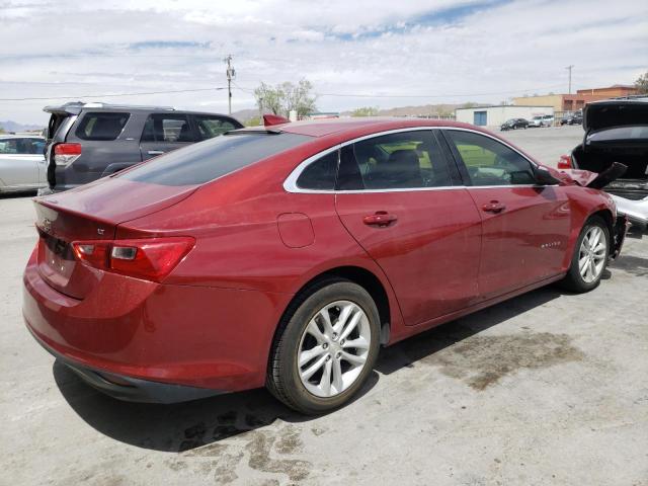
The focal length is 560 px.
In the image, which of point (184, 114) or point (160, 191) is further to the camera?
point (184, 114)

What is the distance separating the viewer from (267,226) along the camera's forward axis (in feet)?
9.12

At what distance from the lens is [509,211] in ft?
13.4

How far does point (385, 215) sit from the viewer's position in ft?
10.7

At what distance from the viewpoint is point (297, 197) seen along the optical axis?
2963 millimetres

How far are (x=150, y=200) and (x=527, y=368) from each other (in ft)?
8.36

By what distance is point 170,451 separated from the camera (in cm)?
283

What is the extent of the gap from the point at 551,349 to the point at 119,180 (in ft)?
10.1

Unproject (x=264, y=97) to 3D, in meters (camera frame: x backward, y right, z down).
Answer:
(-75.56, -7.94, -19.48)

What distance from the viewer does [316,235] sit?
9.61 feet

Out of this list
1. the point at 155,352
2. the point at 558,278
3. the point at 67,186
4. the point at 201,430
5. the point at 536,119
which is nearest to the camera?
the point at 155,352

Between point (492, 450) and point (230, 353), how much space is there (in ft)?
4.47

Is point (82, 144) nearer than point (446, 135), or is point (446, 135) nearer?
point (446, 135)

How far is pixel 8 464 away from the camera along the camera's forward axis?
2723 mm

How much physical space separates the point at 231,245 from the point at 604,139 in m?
7.22

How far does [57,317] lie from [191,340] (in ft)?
2.38

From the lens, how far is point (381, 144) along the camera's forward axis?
11.6 ft

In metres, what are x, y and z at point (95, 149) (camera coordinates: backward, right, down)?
(-8.39, -3.40, -1.39)

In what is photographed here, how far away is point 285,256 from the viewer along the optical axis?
279 cm

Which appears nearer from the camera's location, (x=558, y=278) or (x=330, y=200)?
(x=330, y=200)

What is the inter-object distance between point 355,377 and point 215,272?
1131mm

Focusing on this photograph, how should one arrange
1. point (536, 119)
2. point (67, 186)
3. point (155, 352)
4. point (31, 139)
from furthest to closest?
point (536, 119)
point (31, 139)
point (67, 186)
point (155, 352)

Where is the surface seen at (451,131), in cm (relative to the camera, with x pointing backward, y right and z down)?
(-396, 89, -79)
